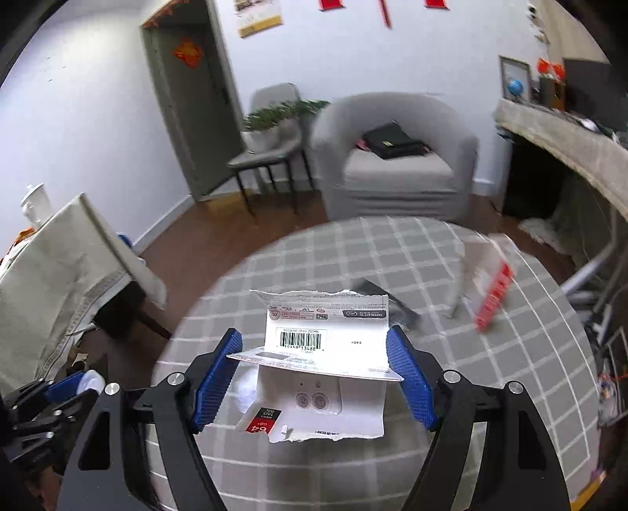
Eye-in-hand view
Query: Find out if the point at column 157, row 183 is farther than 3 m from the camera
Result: no
